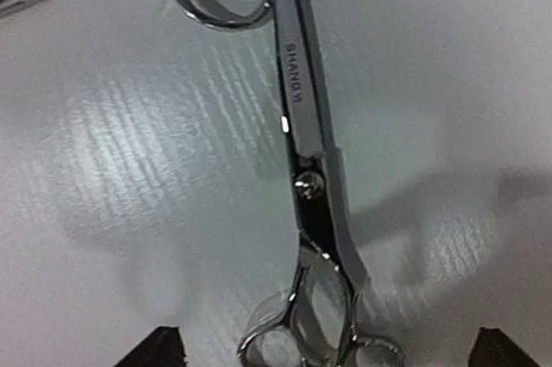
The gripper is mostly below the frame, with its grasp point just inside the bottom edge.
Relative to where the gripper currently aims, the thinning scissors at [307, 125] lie one centimetre left and four centimetres up.
